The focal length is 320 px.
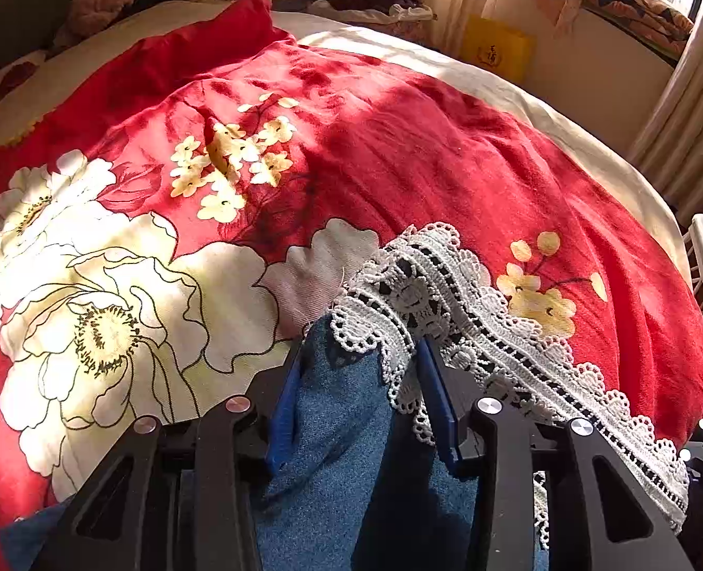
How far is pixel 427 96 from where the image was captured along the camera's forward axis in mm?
241

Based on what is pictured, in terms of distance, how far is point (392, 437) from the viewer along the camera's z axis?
0.097 m

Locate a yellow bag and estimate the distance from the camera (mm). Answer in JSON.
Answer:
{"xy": [496, 46], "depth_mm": 990}

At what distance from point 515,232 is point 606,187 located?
0.158 m

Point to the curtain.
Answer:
[694,93]

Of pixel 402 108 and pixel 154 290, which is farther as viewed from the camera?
pixel 402 108

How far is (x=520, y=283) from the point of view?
144 mm

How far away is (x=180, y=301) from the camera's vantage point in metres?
0.134

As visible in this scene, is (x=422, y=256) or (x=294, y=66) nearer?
(x=422, y=256)

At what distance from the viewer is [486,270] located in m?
0.142

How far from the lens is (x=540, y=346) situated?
106 millimetres

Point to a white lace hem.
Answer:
[471, 321]

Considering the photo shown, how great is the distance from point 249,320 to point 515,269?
128 mm

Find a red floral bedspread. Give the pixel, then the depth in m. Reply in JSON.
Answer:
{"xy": [414, 156], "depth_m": 0.172}

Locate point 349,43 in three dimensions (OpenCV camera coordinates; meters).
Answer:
(-0.005, -0.312, 0.327)

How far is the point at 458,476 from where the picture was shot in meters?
0.063

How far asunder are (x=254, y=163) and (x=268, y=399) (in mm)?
150

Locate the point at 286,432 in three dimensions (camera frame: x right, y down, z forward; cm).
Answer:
(-1.8, 4.0, 7.8)

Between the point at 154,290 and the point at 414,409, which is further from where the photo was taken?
the point at 154,290

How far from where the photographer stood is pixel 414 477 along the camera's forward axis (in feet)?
0.303

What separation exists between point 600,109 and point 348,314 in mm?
1522
